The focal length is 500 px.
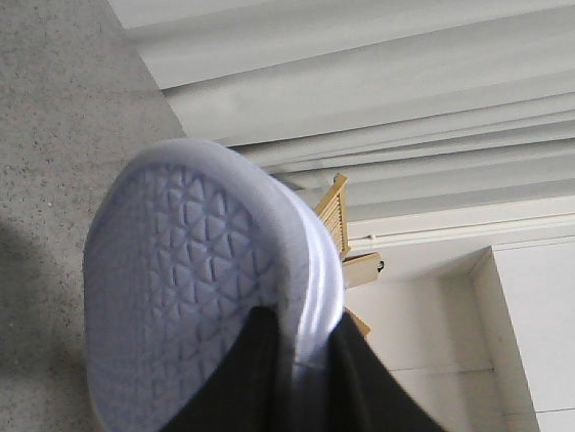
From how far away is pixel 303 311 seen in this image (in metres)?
0.099

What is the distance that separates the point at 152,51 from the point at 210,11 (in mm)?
120

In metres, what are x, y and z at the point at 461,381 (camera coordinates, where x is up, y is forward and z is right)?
(-0.571, 1.750, 0.604)

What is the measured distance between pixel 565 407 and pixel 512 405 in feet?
0.659

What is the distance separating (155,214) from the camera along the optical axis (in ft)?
0.529

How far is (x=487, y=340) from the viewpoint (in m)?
1.730

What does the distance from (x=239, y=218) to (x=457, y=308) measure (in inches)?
71.77

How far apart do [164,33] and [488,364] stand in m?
1.567

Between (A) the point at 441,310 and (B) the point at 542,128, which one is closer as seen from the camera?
(B) the point at 542,128

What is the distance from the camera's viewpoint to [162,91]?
31.74 inches

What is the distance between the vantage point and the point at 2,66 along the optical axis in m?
0.391

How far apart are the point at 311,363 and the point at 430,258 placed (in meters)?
1.616

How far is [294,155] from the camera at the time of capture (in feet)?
3.242

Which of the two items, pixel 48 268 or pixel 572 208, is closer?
pixel 48 268

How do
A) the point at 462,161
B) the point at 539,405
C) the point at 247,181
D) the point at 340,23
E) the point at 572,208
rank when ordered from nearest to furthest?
the point at 247,181
the point at 340,23
the point at 462,161
the point at 572,208
the point at 539,405

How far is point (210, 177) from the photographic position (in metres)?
0.148

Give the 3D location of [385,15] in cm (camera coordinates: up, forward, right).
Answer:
(26.9, 67.4, 13.2)

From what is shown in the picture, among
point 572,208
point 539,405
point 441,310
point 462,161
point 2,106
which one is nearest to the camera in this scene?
point 2,106

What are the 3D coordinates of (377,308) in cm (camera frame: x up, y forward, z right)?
(-34.3, 186.5, 33.2)

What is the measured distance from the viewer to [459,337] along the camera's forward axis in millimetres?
1790

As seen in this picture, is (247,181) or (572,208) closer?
(247,181)

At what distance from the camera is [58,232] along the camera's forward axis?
44.6 centimetres

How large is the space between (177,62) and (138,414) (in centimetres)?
63.1
